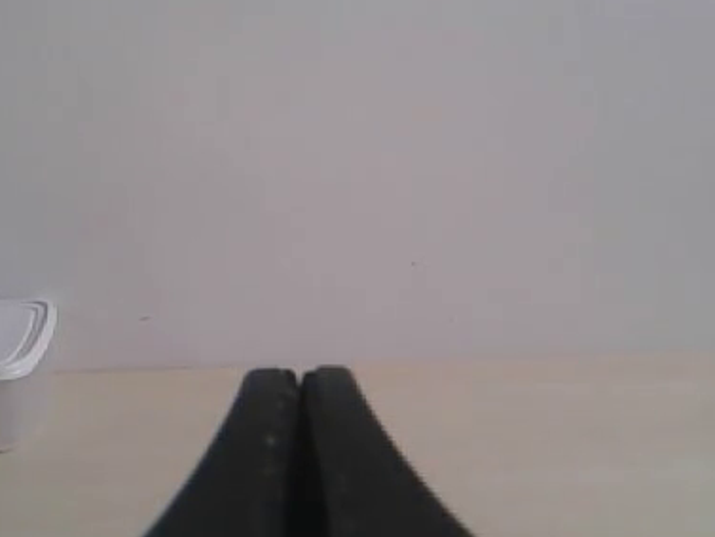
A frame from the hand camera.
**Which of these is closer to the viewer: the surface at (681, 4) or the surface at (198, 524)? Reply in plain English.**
Measured from the camera, the closer of the surface at (681, 4) and the surface at (198, 524) is the surface at (198, 524).

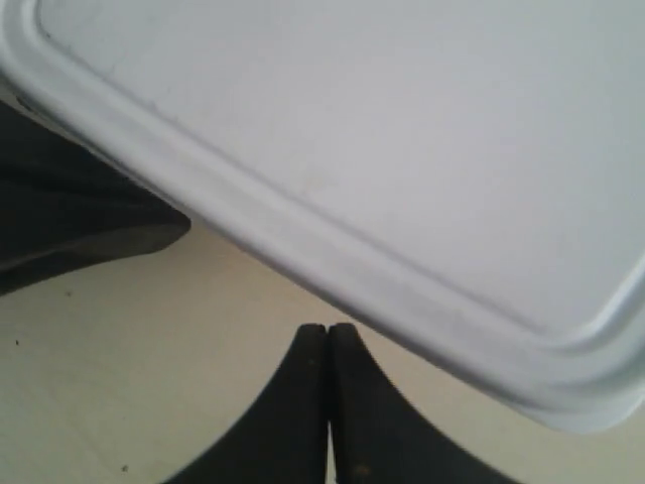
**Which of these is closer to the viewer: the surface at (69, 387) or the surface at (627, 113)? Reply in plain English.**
Measured from the camera, the closer of the surface at (69, 387) and the surface at (627, 113) is the surface at (627, 113).

